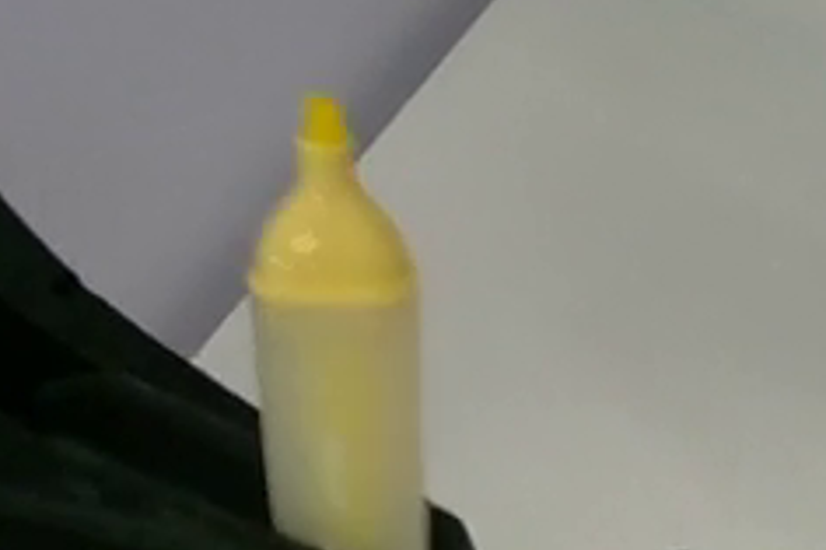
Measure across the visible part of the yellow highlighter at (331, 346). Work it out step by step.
Physical size ≈ 2.3 cm
Edges: (255, 349), (416, 343)
Size in pixels = sqrt((416 - 255)^2 + (349 - 343)^2) = 161 px
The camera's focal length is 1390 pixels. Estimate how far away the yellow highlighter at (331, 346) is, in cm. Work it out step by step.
Depth = focal length * physical size / size in pixels = 1390 * 2.3 / 161 = 19.9 cm
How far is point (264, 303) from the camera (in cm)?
19.3
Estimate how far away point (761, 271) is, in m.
0.519
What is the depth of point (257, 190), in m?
0.700
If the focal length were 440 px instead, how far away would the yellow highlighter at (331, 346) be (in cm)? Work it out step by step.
Depth = focal length * physical size / size in pixels = 440 * 2.3 / 161 = 6.3 cm
